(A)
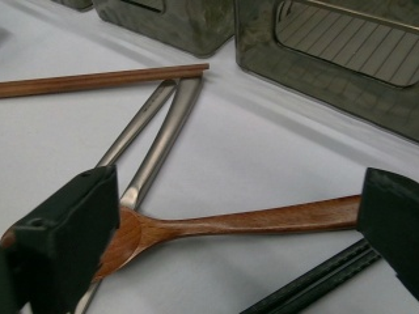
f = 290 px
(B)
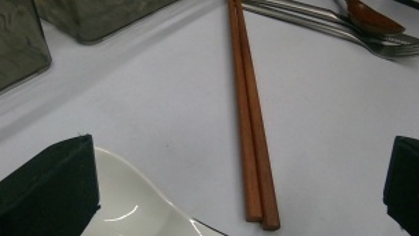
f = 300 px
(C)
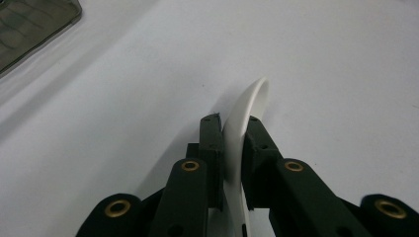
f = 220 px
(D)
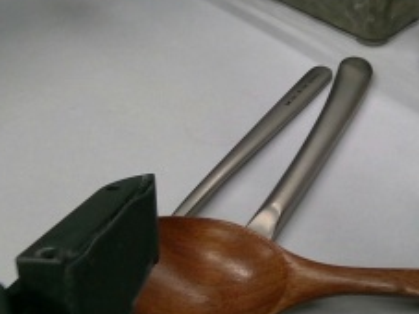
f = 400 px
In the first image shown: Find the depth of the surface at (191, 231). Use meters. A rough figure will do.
approx. 0.14 m
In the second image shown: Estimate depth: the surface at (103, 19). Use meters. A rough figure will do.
approx. 0.21 m
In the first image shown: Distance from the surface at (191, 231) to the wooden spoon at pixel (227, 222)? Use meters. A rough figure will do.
approx. 0.02 m
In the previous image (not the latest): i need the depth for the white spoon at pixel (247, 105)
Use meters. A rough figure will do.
approx. 0.10 m
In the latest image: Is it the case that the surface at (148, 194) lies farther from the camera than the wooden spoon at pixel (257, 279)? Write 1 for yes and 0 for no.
0
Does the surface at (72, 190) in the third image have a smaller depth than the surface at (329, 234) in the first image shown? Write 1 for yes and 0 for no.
1
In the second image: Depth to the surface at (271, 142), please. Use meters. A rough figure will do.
approx. 0.18 m
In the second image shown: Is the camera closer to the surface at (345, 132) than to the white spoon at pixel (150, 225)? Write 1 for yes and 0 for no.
0
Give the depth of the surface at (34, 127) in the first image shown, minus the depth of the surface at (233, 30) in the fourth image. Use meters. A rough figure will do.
-0.04 m
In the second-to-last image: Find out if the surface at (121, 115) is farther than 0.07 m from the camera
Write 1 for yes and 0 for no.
1
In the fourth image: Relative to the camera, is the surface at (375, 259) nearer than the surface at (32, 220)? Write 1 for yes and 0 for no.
1
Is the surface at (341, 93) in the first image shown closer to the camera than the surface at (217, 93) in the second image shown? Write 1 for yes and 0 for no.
1
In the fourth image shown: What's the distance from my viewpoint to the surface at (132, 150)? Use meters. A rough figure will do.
approx. 0.19 m
